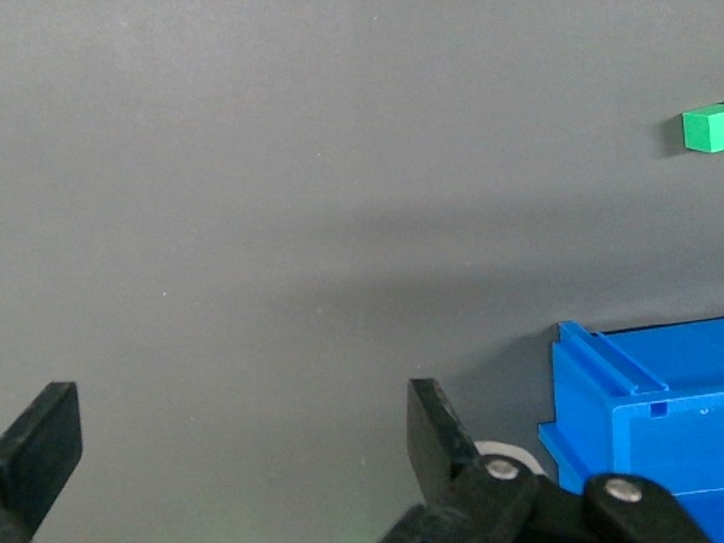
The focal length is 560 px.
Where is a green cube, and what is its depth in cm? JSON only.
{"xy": [713, 126], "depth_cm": 50.0}
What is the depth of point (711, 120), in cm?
50.0
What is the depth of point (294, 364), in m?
0.59
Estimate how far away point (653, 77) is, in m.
0.53
